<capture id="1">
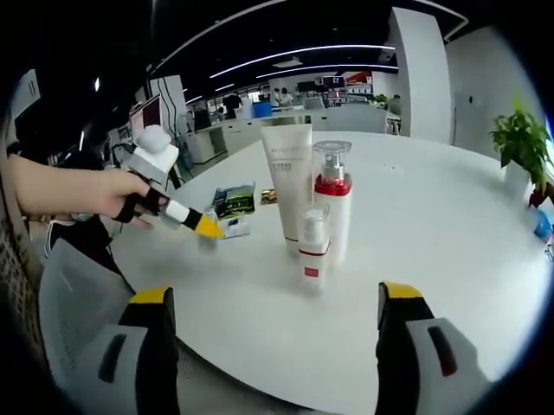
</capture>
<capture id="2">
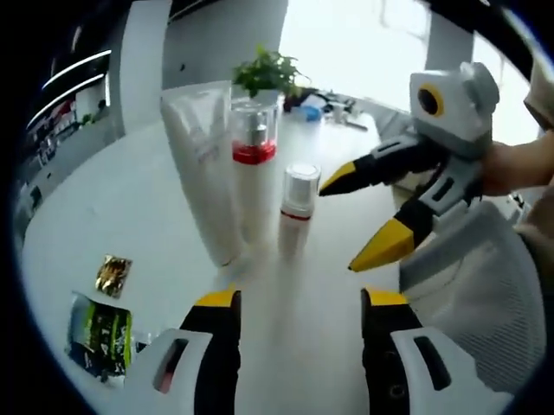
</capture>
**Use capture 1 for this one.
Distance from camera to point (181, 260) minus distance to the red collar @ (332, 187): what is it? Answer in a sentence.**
Measured from the camera, point (181, 260) sits behind the red collar @ (332, 187) by 119 mm.

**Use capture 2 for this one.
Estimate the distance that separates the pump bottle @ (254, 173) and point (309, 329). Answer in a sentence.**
The straight-line distance between the pump bottle @ (254, 173) and point (309, 329) is 159 mm.

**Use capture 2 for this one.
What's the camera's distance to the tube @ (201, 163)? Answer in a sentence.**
The estimated depth of the tube @ (201, 163) from the camera is 96 mm.

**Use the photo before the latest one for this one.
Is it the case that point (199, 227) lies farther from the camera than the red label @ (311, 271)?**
Yes

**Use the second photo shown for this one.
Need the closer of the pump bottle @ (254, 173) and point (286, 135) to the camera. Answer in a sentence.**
For the pump bottle @ (254, 173) versus point (286, 135), closer to the camera is the pump bottle @ (254, 173).

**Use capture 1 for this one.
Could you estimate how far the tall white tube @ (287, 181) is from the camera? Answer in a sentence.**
As far as I can tell, the tall white tube @ (287, 181) is 208 mm from the camera.

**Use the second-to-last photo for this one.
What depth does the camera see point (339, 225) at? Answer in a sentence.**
Along the camera's viewing axis, point (339, 225) is 195 mm out.

